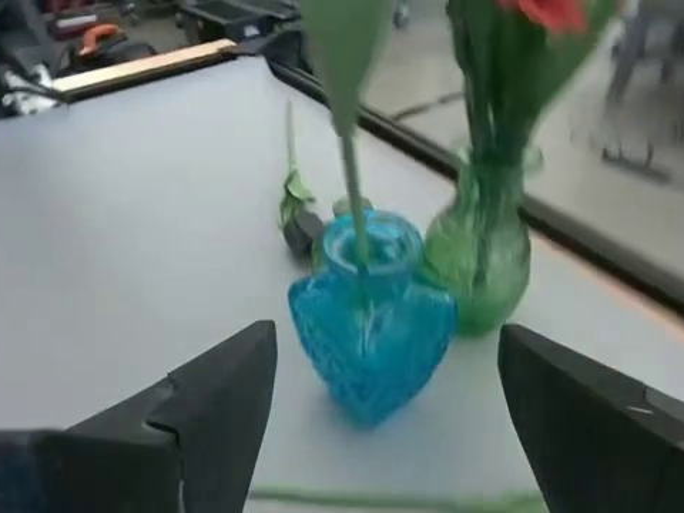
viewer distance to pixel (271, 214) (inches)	17.6
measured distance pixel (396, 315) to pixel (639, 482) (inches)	6.2
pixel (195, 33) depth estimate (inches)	93.0
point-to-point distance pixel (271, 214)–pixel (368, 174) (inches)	4.6
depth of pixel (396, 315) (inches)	8.6
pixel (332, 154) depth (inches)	20.8
